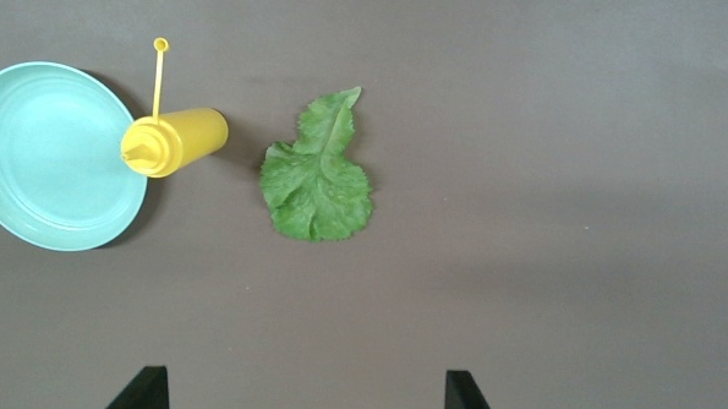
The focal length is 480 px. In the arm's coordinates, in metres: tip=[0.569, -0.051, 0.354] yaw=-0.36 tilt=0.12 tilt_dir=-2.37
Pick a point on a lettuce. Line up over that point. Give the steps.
Lettuce: at (315, 172)
Going straight down, the gripper lands at: (344, 192)
Gap right in the image ≈ -0.031 m
Gap up in the image ≈ 0.020 m
Image right, in the arm's axes = (cos(yaw), sin(yaw)) = (cos(-0.36), sin(-0.36)) = (0.936, -0.352)
Image up, in the arm's axes = (-sin(yaw), cos(yaw)) = (0.352, 0.936)
Move = gap right × image right + gap up × image up = -0.031 × (0.936, -0.352) + 0.020 × (0.352, 0.936) = (-0.022, 0.030) m
New position = tip + move = (0.569, -0.051) + (-0.022, 0.030) = (0.547, -0.021) m
Distance to move = √((-0.022)² + 0.030²) = 0.037 m
Lined up to begin with (within 0.02 m)? 0.037 ≥ 0.02, so no
